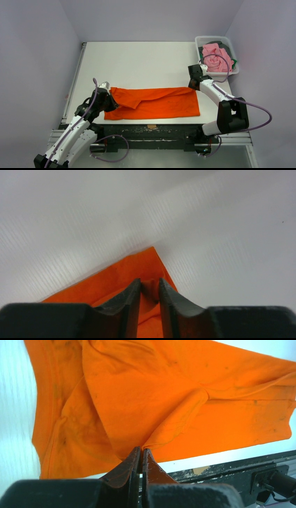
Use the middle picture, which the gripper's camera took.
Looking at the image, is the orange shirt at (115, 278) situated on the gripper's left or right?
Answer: left
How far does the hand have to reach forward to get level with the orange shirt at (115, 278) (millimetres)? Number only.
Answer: 32
